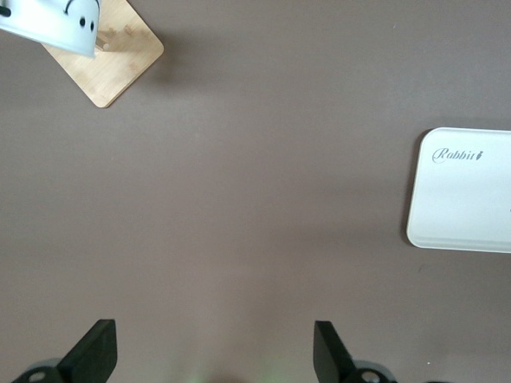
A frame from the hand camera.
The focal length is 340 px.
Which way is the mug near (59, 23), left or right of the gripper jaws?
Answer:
I'm going with left.
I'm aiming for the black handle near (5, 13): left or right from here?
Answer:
Left, as far as I can tell.
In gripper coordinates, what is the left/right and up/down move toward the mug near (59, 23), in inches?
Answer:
To center the mug near (59, 23) on the tool axis, the gripper moves 6.4 in left and 9.1 in up.
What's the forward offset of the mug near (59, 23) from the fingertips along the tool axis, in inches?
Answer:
7.2 in forward.
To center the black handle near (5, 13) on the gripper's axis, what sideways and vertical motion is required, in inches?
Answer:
Move the gripper 8.0 in left and 9.1 in up.
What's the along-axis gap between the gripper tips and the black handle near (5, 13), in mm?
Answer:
Close to 165 mm.
